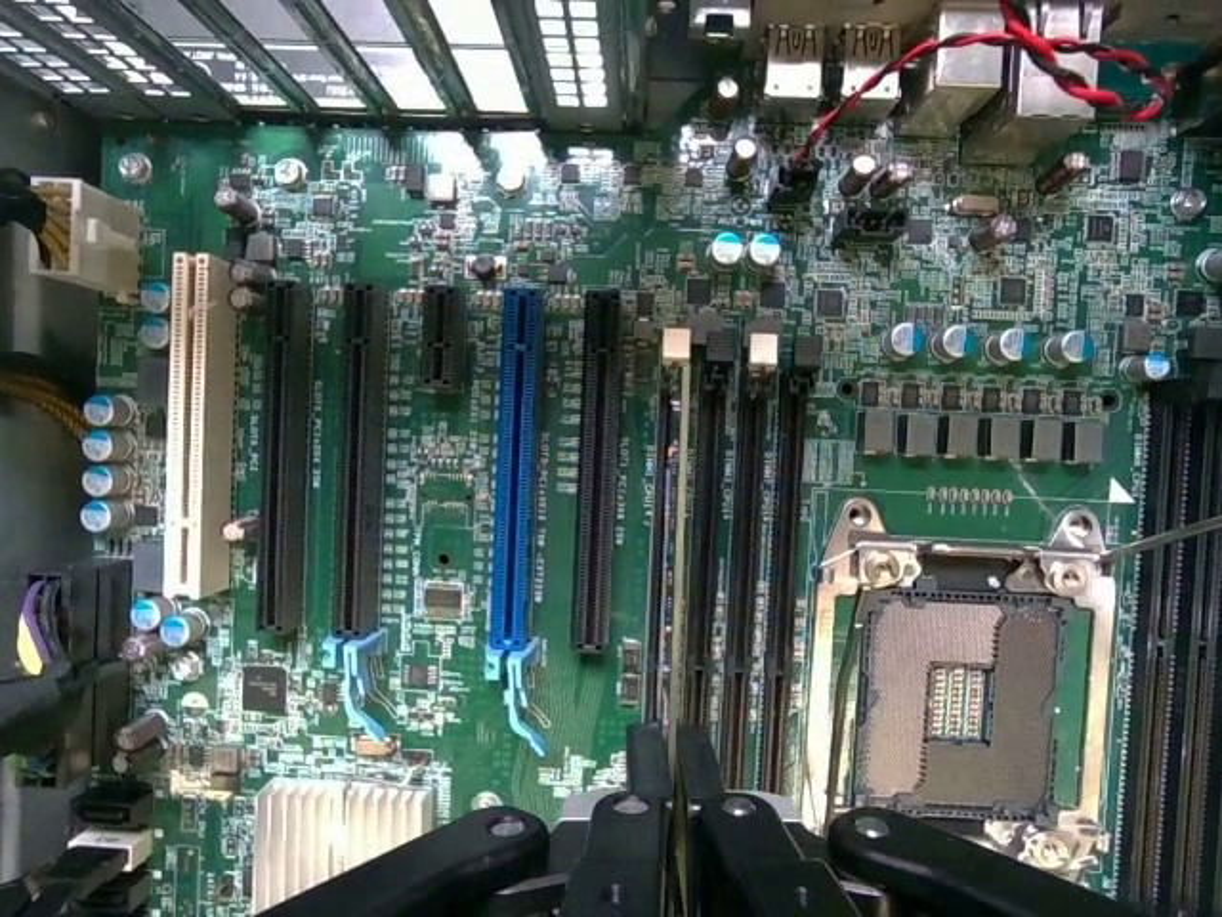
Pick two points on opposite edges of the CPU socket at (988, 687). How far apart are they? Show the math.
True size ≈ 7.9 cm
Edge pixels: (805, 679), (1112, 694)
Size in pixels = sqrt((1112 - 805)^2 + (694 - 679)^2) = 307 px
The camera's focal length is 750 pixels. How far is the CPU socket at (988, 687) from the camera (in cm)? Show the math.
Depth = focal length * true size / size in pixels = 750 * 7.9 / 307 = 19.3 cm
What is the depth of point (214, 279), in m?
0.186
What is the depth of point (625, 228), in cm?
19.4
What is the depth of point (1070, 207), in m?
0.189
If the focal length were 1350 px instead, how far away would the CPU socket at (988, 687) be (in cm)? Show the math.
Depth = focal length * true size / size in pixels = 1350 * 7.9 / 307 = 34.7 cm
